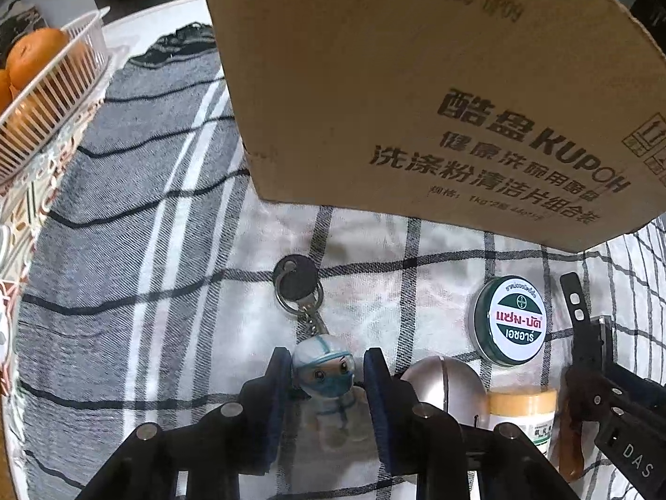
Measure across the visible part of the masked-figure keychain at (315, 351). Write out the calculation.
Real span ≈ 2.1 cm
Edges: (292, 357), (345, 344)
Apparent span = √((345 − 292)² + (357 − 344)²) = 55 px
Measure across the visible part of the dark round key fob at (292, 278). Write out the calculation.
Real span ≈ 2.0 cm
Edges: (279, 287), (314, 265)
Apparent span = √((314 − 279)² + (287 − 265)²) = 41 px
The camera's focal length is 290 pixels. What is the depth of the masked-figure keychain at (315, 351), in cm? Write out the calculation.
Distance = focal length × real span ÷ apparent span = 290 × 2.1 ÷ 55 = 11.1 cm
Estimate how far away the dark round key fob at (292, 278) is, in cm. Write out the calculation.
Distance = focal length × real span ÷ apparent span = 290 × 2.0 ÷ 41 = 14.1 cm
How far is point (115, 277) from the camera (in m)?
0.14
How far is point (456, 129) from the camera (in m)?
0.08
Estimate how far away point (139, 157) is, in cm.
15.6
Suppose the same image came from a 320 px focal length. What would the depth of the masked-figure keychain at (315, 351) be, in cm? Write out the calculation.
Distance = focal length × real span ÷ apparent span = 320 × 2.1 ÷ 55 = 12.2 cm
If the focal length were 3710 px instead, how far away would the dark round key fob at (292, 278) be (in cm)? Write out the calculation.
Distance = focal length × real span ÷ apparent span = 3710 × 2.0 ÷ 41 = 181.0 cm
